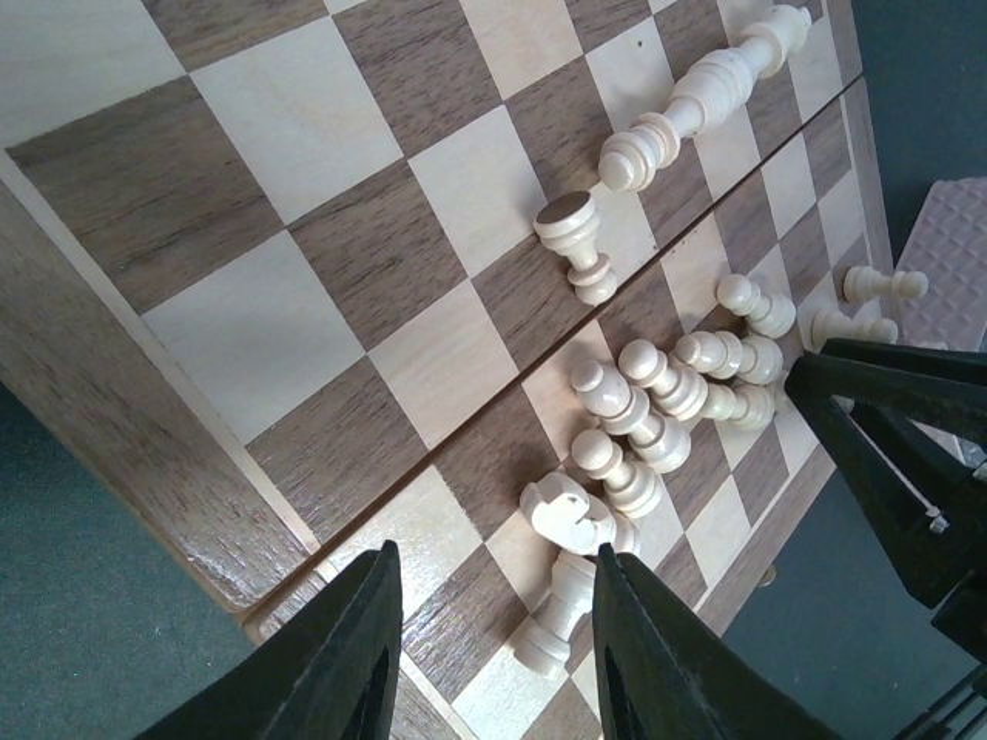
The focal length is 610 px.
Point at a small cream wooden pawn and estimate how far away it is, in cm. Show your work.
Location: (566, 224)
Edges: (556, 199), (606, 299)
Span in pixels = sqrt((606 - 556)**2 + (299 - 199)**2) = 112 px
True span ~ 2.8 cm
Distance = focal length * true span / span in pixels = 610 * 2.8 / 112 = 15.2 cm
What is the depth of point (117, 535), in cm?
12.6
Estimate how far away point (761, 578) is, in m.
0.248
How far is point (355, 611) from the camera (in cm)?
7.0
